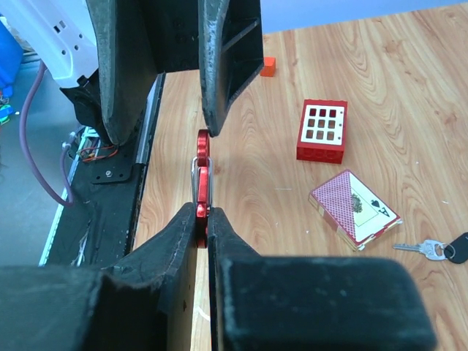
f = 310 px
Input: I'm curious how wide the small patterned card is. In mm, please. Number only.
Output: 91
